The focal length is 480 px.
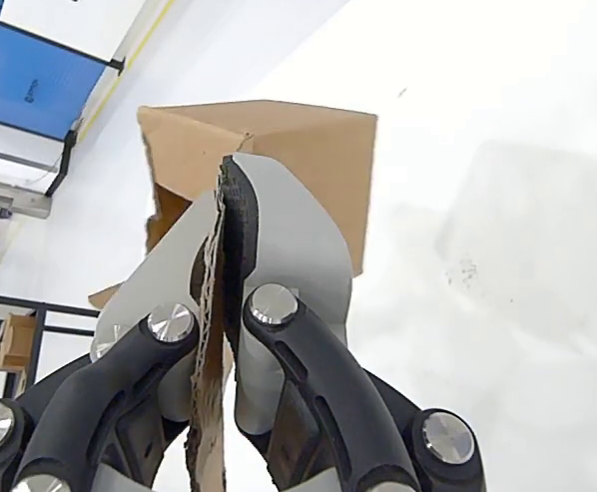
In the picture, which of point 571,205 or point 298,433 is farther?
point 571,205

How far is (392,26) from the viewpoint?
44.3 cm

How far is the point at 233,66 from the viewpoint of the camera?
2.181 m

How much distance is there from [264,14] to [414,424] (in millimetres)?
2248

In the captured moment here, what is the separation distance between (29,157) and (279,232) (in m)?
4.561

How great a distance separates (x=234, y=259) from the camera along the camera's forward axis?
0.112 metres

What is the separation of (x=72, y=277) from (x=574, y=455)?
3.590m

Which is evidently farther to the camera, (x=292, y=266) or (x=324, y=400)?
(x=292, y=266)

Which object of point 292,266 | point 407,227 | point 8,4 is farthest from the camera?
point 8,4

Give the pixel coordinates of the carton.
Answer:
(264, 141)

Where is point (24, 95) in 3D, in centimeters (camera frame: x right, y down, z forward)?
(-225.7, -121.0, 360.5)

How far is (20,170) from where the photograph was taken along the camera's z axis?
3968mm

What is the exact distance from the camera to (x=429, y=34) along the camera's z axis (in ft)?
1.337

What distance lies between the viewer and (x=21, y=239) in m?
4.568

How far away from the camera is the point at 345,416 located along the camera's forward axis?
0.075 m

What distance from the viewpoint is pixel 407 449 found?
0.080 meters

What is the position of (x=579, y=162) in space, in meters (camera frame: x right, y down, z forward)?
(0.173, -0.051, 0.304)

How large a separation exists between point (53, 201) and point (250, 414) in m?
4.914
